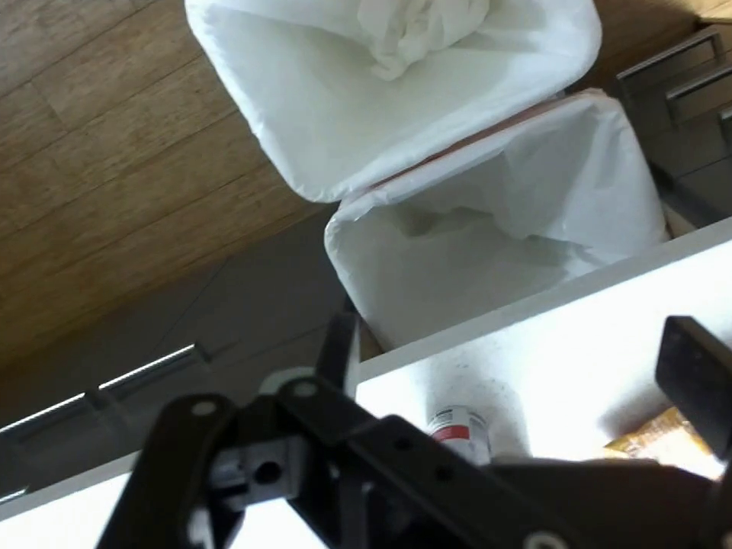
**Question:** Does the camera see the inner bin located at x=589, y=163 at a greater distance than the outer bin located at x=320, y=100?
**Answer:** No.

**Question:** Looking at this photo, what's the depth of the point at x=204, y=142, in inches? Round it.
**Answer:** 54 in, roughly.

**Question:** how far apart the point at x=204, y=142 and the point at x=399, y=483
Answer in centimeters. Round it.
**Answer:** The distance is about 138 cm.

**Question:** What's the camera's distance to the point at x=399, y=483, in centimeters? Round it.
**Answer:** Looks like 8 cm.

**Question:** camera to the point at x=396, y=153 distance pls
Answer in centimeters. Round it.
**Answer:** The point at x=396, y=153 sits about 63 cm away.

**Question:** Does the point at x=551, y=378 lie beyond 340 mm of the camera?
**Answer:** Yes.

